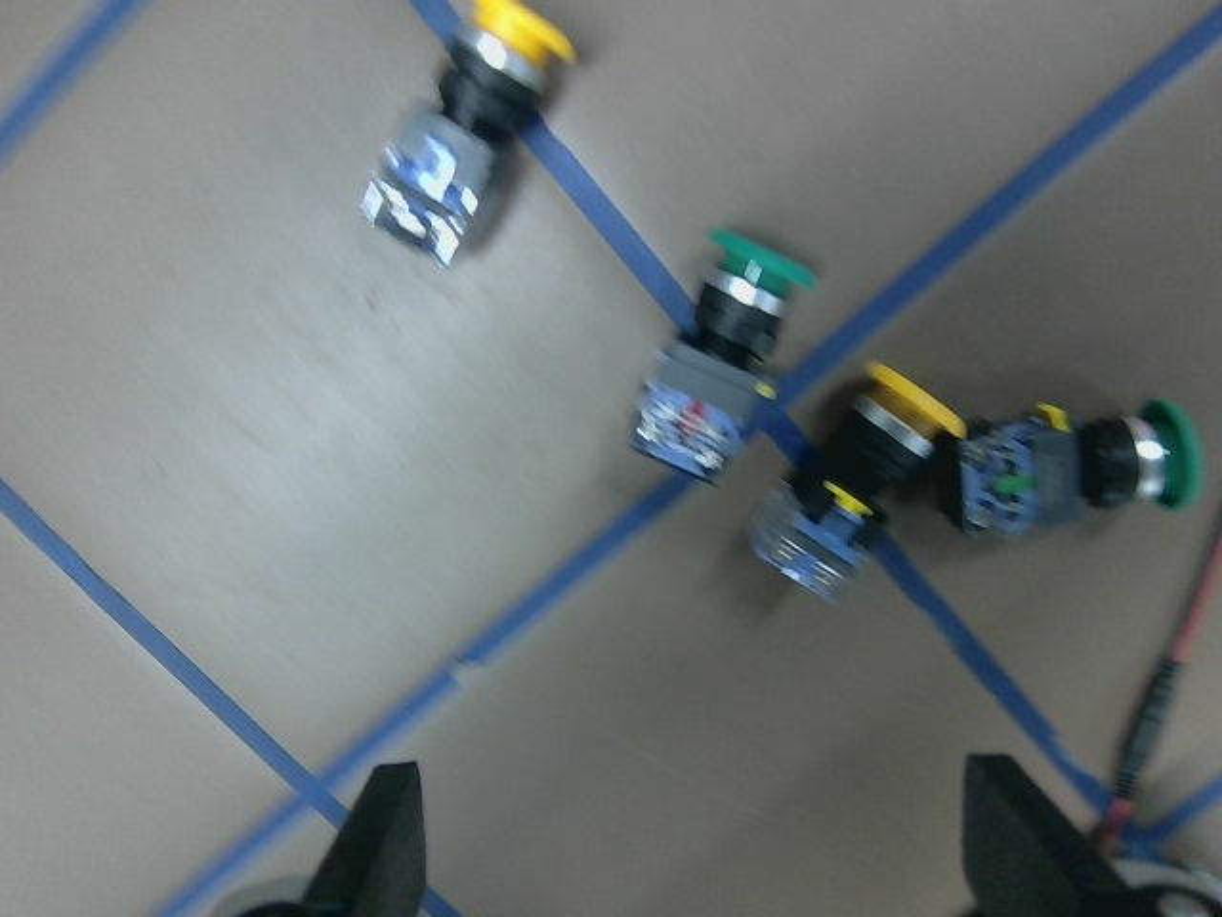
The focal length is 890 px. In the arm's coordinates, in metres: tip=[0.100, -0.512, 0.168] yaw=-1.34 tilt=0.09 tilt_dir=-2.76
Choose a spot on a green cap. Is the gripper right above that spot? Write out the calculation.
Green cap: pixel (1165, 415)
Going straight down, the gripper lands at: (645, 521)
Error right in the image ≈ 0.176 m
Error up in the image ≈ 0.040 m
Image right, in the arm's axes = (cos(yaw), sin(yaw)) = (cos(-1.34), sin(-1.34)) = (0.229, -0.973)
Image up, in the arm's axes = (-sin(yaw), cos(yaw)) = (0.973, 0.229)
Move = error right × image right + error up × image up = 0.176 × (0.229, -0.973) + 0.040 × (0.973, 0.229) = (0.079, -0.162) m
Goal = tip + move = (0.100, -0.512) + (0.079, -0.162) = (0.179, -0.674) m
Length of the move = √(0.079² + (-0.162)²) = 0.180 m
Lined up (within 0.02 m)? 0.180 ≥ 0.02, so no
